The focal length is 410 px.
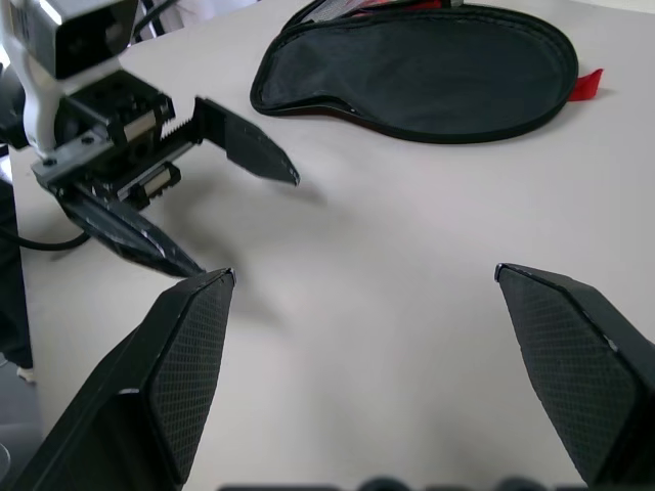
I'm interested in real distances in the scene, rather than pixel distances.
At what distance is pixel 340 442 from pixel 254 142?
0.503 feet

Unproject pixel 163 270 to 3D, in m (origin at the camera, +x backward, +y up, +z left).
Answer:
(-0.173, -0.011, 0.068)

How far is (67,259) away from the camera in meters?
0.26

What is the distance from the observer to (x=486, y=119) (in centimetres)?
28.4

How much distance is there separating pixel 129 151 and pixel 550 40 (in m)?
0.34

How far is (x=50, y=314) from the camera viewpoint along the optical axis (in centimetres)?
23.3

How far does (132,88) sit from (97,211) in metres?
0.07

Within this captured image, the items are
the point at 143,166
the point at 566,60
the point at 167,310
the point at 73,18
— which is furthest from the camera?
the point at 566,60

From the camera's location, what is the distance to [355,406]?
0.535 ft

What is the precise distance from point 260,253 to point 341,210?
58 mm

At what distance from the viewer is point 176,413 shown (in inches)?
2.64

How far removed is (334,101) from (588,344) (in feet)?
0.96

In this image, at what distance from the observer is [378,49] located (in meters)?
0.37

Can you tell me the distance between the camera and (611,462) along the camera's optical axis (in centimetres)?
6.4

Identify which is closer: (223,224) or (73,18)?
(73,18)

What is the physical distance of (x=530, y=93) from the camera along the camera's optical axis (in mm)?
296

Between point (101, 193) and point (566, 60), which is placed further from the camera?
point (566, 60)

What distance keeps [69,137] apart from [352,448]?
196mm

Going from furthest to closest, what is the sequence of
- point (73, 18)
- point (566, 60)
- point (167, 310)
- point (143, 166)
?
1. point (566, 60)
2. point (143, 166)
3. point (73, 18)
4. point (167, 310)

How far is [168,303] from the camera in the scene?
76 millimetres

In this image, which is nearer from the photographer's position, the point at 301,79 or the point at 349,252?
the point at 349,252

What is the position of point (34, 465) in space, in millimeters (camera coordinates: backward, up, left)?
(-52, -29, 37)

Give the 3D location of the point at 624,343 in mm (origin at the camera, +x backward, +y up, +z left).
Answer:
(-64, -16, -49)
